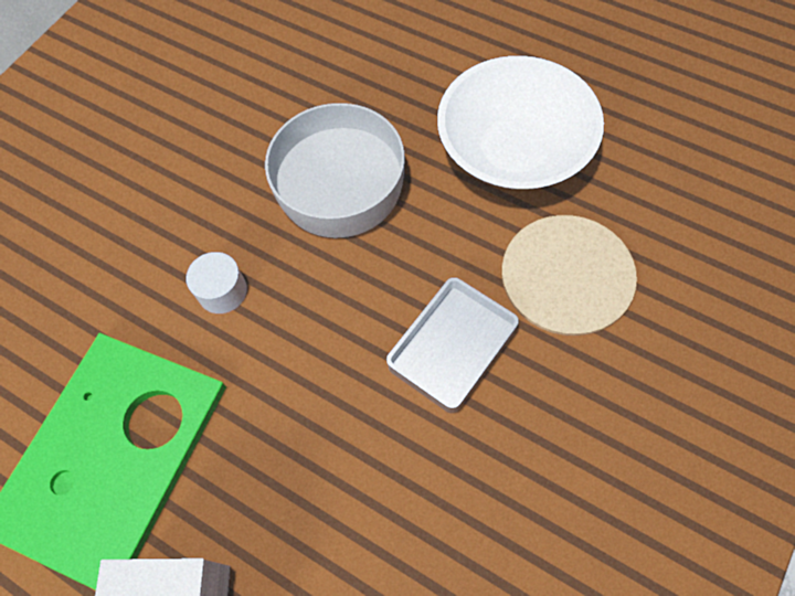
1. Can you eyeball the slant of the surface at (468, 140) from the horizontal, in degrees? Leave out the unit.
42
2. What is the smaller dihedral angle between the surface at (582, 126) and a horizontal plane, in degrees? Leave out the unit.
48
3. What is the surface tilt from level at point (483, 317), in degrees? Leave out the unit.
0
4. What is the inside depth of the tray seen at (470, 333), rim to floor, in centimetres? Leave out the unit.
1.3
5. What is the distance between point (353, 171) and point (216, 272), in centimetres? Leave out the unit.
13.1
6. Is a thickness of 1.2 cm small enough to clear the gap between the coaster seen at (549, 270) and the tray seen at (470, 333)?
No.
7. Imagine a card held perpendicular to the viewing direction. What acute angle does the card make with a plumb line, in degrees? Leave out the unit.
65
